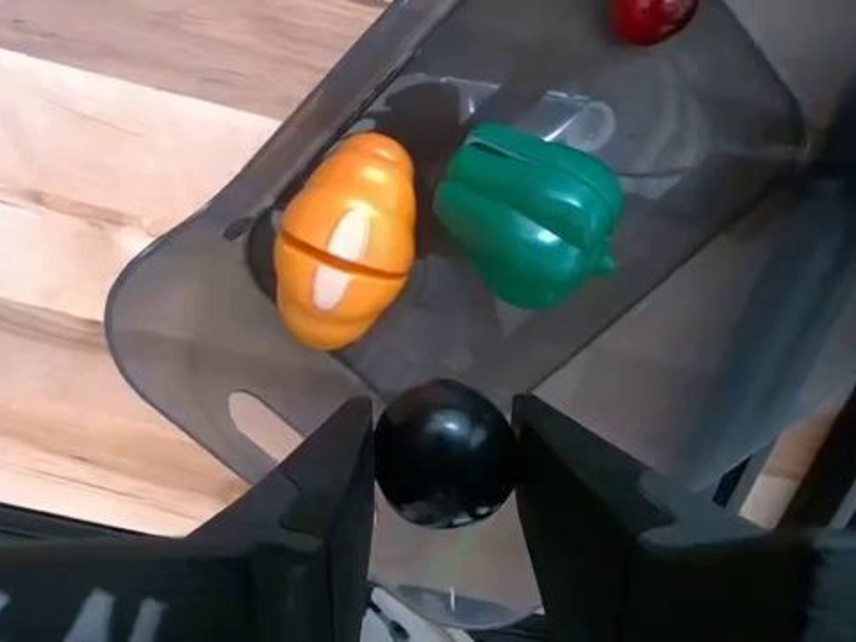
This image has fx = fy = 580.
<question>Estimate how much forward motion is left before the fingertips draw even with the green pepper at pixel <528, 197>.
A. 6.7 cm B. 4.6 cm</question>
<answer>A.</answer>
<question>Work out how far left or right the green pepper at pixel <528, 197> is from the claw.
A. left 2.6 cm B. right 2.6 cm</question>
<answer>B.</answer>
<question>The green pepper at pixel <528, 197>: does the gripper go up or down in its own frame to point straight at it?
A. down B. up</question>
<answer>B.</answer>
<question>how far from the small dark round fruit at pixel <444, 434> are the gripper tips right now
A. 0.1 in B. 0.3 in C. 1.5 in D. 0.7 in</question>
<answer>D.</answer>
